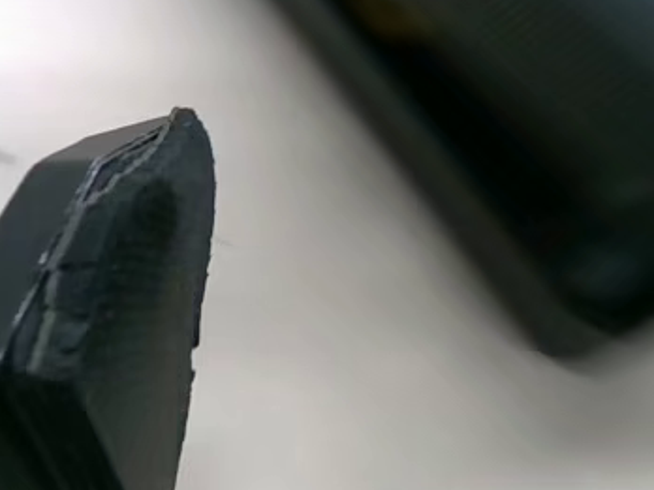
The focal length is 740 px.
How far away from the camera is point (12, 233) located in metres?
0.07

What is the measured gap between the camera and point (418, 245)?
0.18 metres

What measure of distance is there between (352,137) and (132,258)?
0.420 ft

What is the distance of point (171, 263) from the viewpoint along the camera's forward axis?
8.0cm

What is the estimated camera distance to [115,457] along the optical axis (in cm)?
6.5

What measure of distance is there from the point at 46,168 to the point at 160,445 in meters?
0.03

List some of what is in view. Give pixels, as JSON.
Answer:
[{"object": "case", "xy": [606, 51]}]

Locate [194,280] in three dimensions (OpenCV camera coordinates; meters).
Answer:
(-0.015, 0.004, 0.090)

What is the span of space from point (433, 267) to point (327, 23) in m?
0.07

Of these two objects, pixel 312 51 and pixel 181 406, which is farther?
pixel 312 51

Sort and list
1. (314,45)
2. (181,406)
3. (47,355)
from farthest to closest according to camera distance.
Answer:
(314,45)
(181,406)
(47,355)

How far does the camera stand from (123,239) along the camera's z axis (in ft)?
0.22

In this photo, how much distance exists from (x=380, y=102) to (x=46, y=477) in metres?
0.14

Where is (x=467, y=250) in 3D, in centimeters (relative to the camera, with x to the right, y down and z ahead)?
(3.4, 0.1, 17.7)

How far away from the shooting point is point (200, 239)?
9.2cm

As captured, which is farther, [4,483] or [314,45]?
[314,45]

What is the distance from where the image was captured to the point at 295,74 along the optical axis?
0.20 metres

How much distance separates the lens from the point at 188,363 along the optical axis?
86mm
